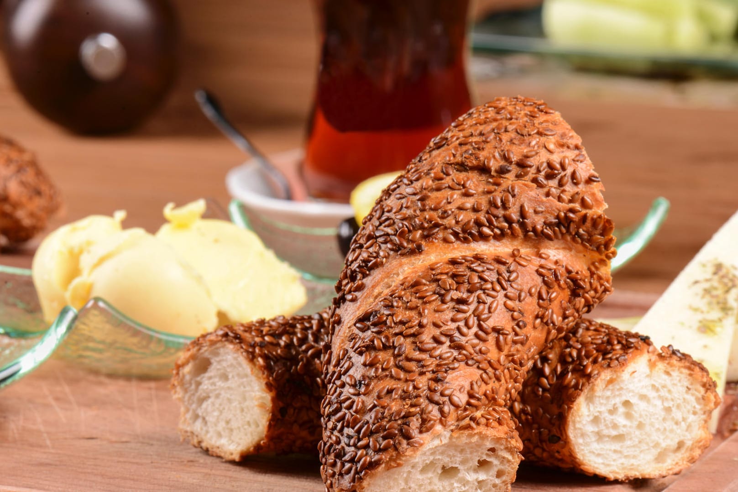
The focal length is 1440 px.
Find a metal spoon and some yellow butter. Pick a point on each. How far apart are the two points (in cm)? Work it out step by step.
Metal spoon: at (242, 143), depth ≈ 61.6 cm
Yellow butter: at (144, 283), depth ≈ 42.0 cm
Offset across the image ≈ 5.6 cm
Depth offset = 61.6 - 42.0 = 19.6 cm
Total distance = √(offset across the image² + depth offset²) = √(5.6² + 19.6²) = 20.4 cm
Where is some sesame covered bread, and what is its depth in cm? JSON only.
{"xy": [615, 405], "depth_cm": 35.6}
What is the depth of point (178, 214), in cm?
44.9
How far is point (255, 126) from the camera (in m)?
0.833
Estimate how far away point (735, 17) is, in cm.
73.6
